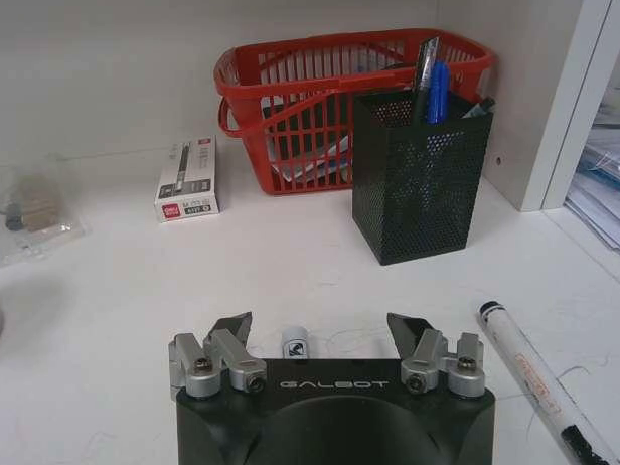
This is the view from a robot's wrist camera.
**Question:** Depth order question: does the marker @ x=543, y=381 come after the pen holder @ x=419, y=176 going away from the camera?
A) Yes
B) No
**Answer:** B

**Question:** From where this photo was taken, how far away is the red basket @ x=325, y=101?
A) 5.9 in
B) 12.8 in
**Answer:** B

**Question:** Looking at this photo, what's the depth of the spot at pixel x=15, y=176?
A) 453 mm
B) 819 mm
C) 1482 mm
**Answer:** A

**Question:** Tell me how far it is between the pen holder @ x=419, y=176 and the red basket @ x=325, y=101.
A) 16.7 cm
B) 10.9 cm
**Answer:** B

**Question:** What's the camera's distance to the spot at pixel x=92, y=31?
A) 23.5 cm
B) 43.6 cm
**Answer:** B

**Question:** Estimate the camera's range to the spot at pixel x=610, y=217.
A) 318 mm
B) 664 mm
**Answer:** A

